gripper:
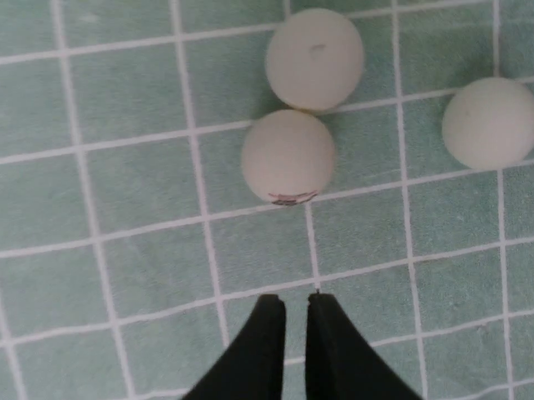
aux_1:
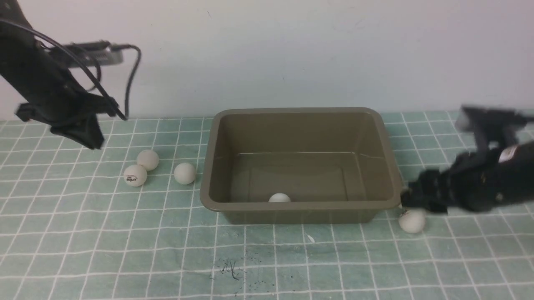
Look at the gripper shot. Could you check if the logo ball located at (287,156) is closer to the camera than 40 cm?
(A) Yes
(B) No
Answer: A
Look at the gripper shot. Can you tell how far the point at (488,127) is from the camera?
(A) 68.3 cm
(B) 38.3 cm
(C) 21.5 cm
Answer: C
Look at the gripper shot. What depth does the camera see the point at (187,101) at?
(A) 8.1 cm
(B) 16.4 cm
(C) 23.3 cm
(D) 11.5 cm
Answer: C
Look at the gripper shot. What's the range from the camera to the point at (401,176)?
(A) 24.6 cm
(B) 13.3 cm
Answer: A
